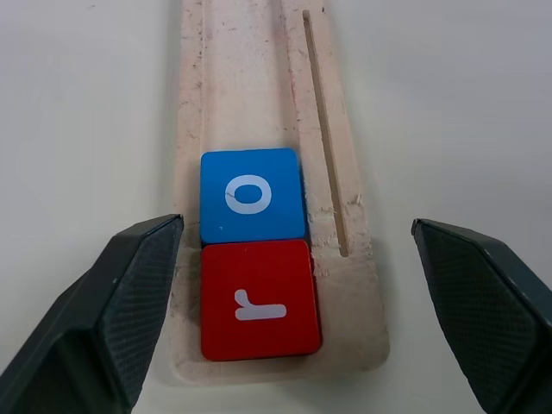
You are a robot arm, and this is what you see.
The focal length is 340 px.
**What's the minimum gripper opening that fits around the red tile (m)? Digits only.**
0.030

